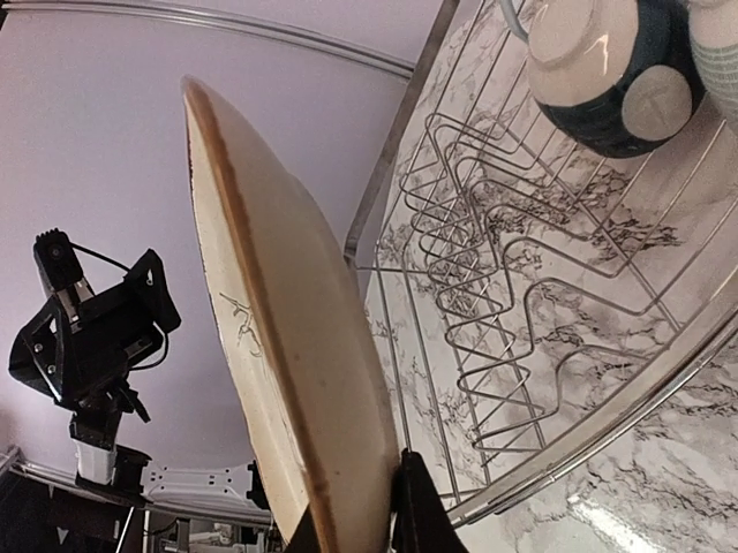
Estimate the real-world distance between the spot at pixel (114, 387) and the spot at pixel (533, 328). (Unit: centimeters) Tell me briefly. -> Straight-line distance, the spot at pixel (114, 387) to the spot at pixel (533, 328): 39.1 cm.
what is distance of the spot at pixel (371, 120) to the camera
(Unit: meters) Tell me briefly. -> In camera coordinates, the spot at pixel (371, 120) has a depth of 0.753 m.
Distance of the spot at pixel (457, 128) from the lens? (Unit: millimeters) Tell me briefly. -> The distance from the camera to the spot at pixel (457, 128) is 471 mm.
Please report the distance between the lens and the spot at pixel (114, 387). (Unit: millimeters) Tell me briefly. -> The z-distance from the camera to the spot at pixel (114, 387) is 340 mm.
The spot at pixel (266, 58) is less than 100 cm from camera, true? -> Yep.
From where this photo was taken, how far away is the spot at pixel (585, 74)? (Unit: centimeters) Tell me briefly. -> From where the picture was taken, the spot at pixel (585, 74) is about 15.2 cm away.
